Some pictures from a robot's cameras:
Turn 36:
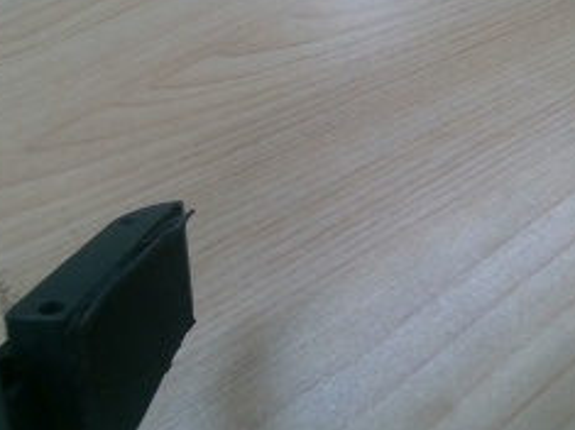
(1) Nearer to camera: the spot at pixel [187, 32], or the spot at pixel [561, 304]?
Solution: the spot at pixel [561, 304]
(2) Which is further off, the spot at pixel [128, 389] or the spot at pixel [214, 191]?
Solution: the spot at pixel [214, 191]
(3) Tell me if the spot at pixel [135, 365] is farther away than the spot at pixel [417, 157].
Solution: no
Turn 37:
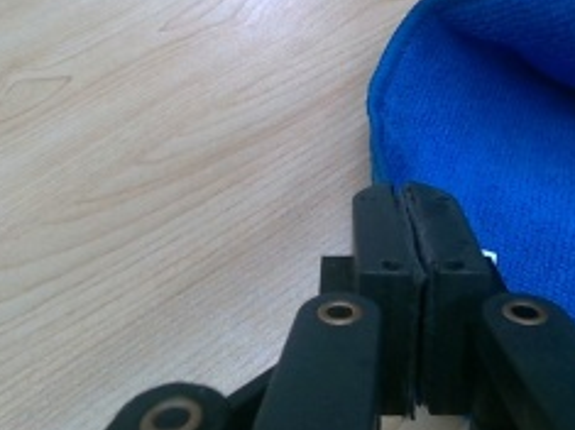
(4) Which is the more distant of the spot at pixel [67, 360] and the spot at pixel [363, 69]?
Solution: the spot at pixel [363, 69]
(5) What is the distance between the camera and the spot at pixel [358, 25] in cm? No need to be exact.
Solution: 20 cm
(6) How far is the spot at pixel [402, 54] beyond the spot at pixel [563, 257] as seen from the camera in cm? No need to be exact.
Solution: 4 cm
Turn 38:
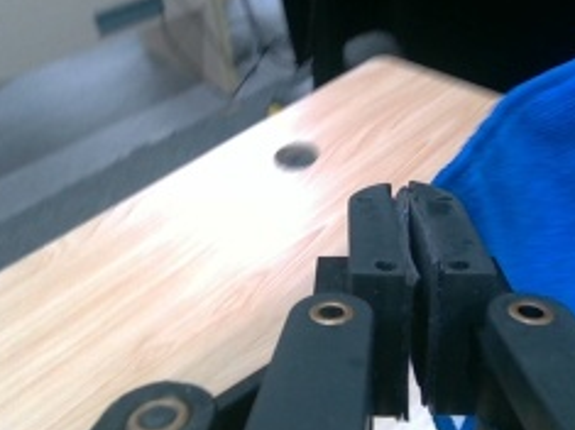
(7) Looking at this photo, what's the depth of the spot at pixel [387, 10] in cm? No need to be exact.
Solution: 161 cm
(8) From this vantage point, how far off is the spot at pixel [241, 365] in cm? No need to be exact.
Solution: 41 cm
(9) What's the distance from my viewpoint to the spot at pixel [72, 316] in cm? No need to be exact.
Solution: 46 cm
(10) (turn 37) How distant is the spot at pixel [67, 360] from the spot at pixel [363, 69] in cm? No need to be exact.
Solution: 13 cm
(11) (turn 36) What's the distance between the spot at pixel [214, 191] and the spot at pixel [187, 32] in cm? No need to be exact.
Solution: 6 cm
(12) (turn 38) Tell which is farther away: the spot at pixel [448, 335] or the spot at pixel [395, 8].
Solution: the spot at pixel [395, 8]
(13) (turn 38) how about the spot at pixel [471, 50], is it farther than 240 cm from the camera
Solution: no
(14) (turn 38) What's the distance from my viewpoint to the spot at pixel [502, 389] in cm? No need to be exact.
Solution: 6 cm
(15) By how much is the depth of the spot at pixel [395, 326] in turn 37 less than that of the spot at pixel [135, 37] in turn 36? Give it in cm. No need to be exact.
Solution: 10 cm
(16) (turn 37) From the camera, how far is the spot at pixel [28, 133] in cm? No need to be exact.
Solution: 19 cm
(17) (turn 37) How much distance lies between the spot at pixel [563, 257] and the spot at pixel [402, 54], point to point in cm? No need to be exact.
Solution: 8 cm
